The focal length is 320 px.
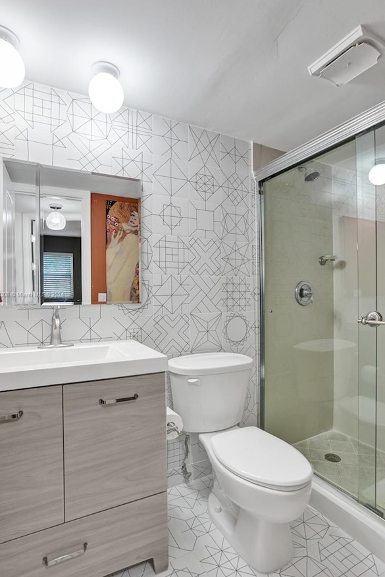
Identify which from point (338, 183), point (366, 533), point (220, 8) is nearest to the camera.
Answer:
point (220, 8)

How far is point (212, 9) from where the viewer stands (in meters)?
1.14

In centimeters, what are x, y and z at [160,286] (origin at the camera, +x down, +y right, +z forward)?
(-1, -18, 176)

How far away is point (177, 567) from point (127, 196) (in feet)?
5.53

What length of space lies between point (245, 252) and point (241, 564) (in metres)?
1.58

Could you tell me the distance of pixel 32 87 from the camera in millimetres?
1470

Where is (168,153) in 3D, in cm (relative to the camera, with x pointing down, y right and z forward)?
(-76, -13, 180)

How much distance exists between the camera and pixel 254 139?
2077 mm

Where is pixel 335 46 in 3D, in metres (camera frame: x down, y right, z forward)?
(-0.97, 0.58, 1.30)

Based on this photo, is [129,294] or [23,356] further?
[129,294]

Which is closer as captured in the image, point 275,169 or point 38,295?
point 38,295

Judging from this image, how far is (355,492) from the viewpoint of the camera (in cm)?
153

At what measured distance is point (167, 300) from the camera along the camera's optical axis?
1775 millimetres

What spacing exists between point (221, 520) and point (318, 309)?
4.33 ft

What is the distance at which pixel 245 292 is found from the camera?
2.06 m

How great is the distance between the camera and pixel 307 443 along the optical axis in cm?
203

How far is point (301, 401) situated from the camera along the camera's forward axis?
2084mm

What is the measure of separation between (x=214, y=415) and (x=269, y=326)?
74 cm

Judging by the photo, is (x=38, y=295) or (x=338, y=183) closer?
(x=38, y=295)

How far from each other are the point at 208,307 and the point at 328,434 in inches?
45.9

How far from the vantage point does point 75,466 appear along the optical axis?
1060mm

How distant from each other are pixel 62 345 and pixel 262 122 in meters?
1.64

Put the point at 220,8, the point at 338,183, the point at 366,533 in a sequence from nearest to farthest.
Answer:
the point at 220,8
the point at 366,533
the point at 338,183
